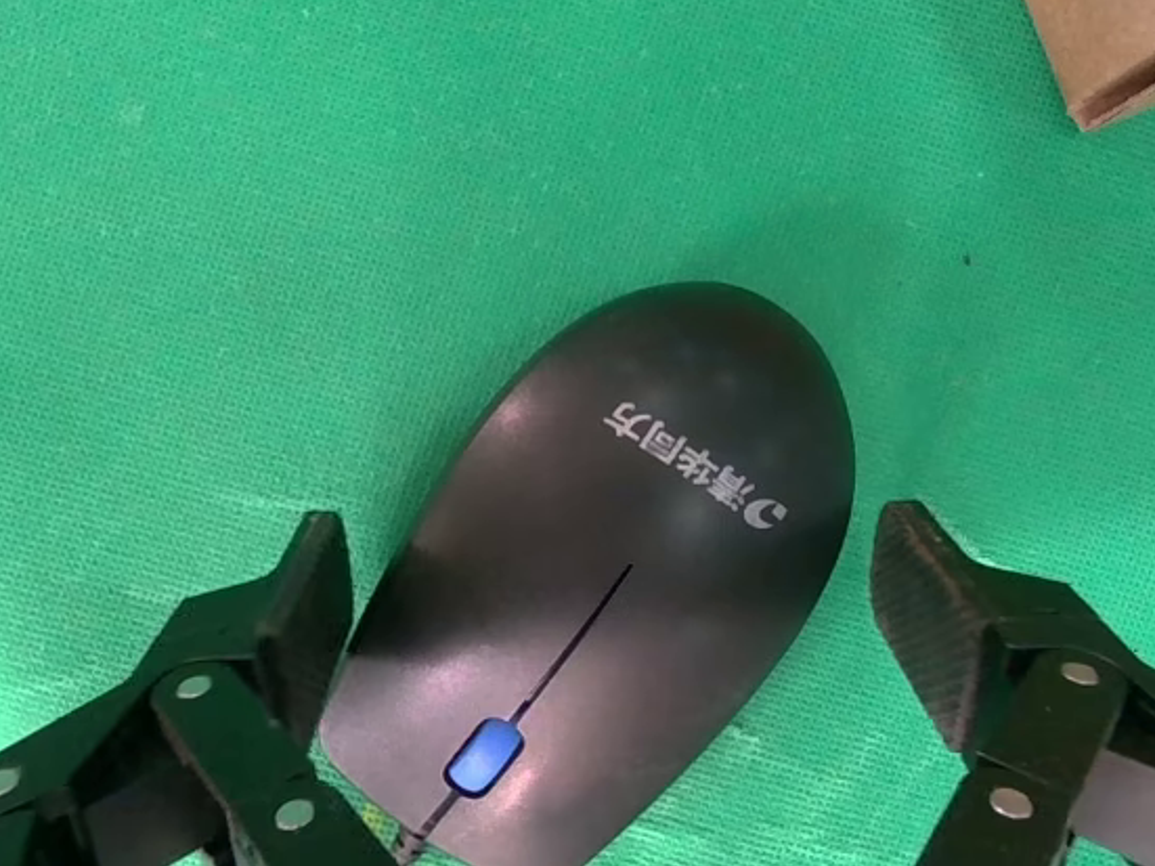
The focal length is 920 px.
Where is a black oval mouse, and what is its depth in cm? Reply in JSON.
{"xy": [600, 590], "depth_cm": 13.8}
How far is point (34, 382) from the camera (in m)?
0.16
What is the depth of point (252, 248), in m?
0.16
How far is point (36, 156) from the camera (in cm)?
16.2
